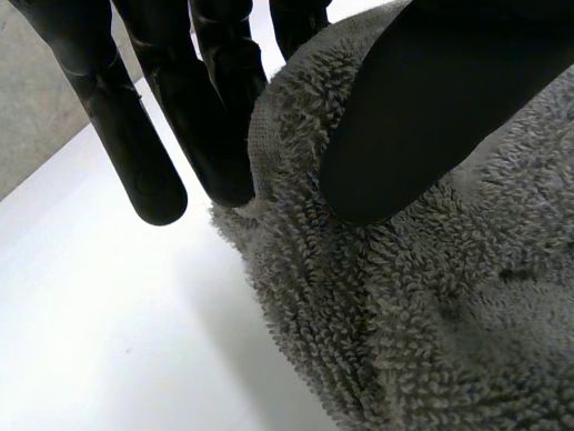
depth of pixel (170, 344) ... 0.283m
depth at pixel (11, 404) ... 0.317m
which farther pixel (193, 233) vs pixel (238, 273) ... pixel (193, 233)
